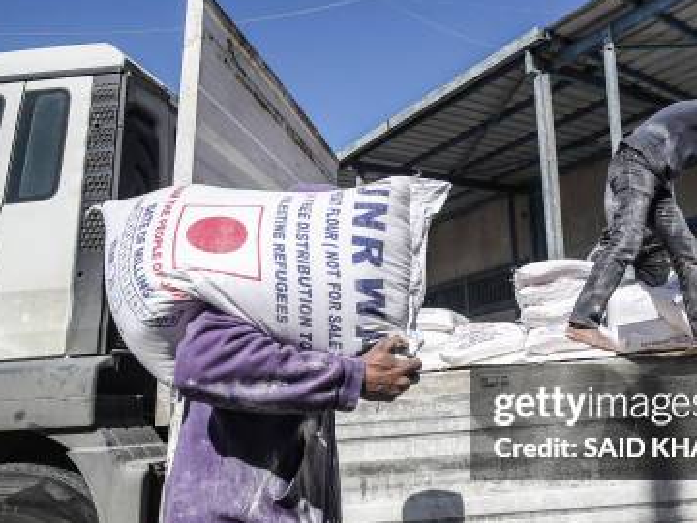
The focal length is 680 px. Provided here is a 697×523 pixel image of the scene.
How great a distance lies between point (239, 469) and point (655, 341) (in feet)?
7.12

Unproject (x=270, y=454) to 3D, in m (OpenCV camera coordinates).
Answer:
(-0.15, 0.38, 1.32)

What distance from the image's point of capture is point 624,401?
2518 mm

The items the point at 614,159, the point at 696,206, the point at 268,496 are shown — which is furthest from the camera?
the point at 696,206

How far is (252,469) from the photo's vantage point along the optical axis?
51.8 inches

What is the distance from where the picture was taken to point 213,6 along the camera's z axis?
301cm

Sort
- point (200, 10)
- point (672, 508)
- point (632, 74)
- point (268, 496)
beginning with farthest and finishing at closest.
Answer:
1. point (632, 74)
2. point (200, 10)
3. point (672, 508)
4. point (268, 496)

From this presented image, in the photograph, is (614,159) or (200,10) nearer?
(200,10)

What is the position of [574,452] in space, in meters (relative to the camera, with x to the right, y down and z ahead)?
(0.84, 0.71, 2.46)

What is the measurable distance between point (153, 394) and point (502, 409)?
1532 millimetres

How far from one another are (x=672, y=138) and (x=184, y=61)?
2534 mm

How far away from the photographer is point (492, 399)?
2518 millimetres

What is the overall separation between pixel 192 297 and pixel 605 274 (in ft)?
7.83

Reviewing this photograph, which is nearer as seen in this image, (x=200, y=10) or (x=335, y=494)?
(x=335, y=494)

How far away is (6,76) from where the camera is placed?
3.19 metres

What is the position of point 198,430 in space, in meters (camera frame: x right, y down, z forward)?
(-0.31, 0.35, 1.37)

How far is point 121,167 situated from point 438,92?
18.6ft

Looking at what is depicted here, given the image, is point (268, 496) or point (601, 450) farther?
point (601, 450)

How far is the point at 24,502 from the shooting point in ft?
8.40

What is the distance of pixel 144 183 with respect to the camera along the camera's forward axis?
3.27 m

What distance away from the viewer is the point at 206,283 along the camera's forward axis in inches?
51.0

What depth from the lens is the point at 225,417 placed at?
135 centimetres

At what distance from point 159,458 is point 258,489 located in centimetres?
147
